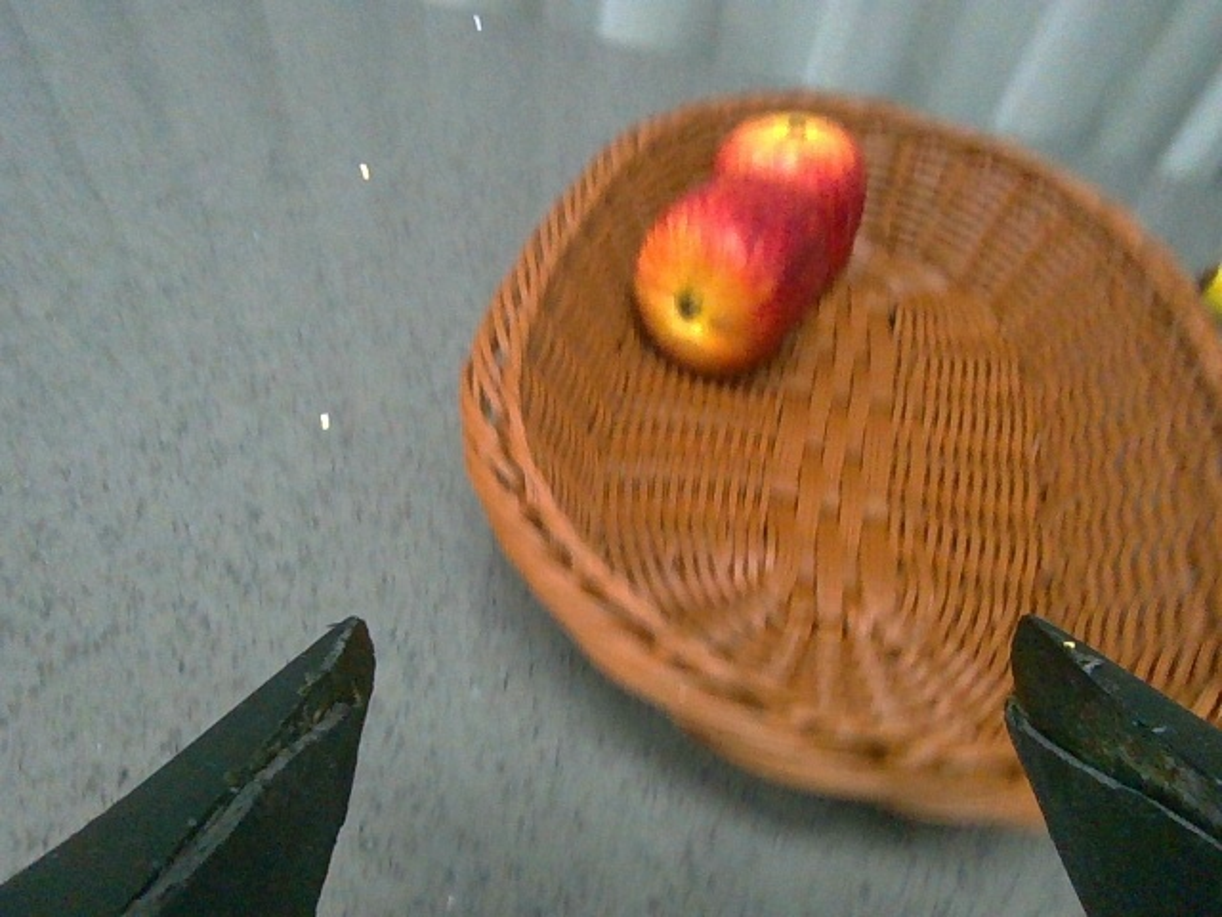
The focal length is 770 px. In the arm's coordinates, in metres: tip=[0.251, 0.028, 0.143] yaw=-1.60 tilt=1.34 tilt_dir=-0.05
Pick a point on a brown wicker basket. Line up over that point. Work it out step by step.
Brown wicker basket: at (799, 553)
Spot straight below the gripper: (586, 910)
Gap right in the picture ≈ 0.064 m
Gap up in the picture ≈ 0.103 m
Picture right, in the arm's axes = (cos(yaw), sin(yaw)) = (cos(-1.60), sin(-1.60)) = (-0.029, -1.000)
Picture up, in the arm's axes = (-sin(yaw), cos(yaw)) = (1.000, -0.029)
Move = gap right × picture right + gap up × picture up = 0.064 × (-0.029, -1.000) + 0.103 × (1.000, -0.029) = (0.101, -0.067) m
New position = tip + move = (0.251, 0.028) + (0.101, -0.067) = (0.352, -0.039) m
Distance to move = √(0.101² + (-0.067)²) = 0.121 m
Lined up before the move (within 0.02 m)? 0.121 ≥ 0.02, so no
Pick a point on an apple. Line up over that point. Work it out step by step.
Apple: at (732, 262)
Spot straight below the gripper: (586, 910)
Gap right in the picture ≈ 0.037 m
Gap up in the picture ≈ 0.181 m
Picture right, in the arm's axes = (cos(yaw), sin(yaw)) = (cos(-1.60), sin(-1.60)) = (-0.029, -1.000)
Picture up, in the arm's axes = (-sin(yaw), cos(yaw)) = (1.000, -0.029)
Move = gap right × picture right + gap up × picture up = 0.037 × (-0.029, -1.000) + 0.181 × (1.000, -0.029) = (0.180, -0.042) m
New position = tip + move = (0.251, 0.028) + (0.180, -0.042) = (0.431, -0.014) m
Distance to move = √(0.180² + (-0.042)²) = 0.185 m
Lined up before the move (within 0.02 m)? 0.185 ≥ 0.02, so no
